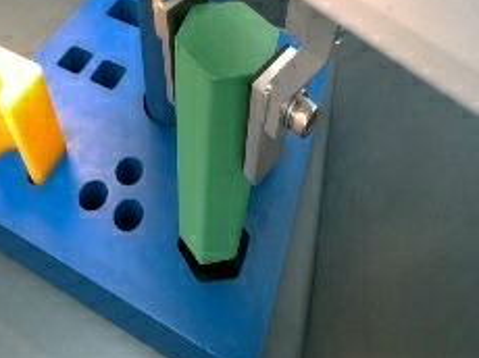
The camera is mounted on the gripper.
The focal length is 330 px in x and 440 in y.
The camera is 22.3 cm above the work surface.
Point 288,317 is 0.0 cm above the work surface.
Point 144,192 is 4.9 cm above the work surface.
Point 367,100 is 3.0 cm above the work surface.
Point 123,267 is 4.9 cm above the work surface.
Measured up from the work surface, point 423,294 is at 6.0 cm.
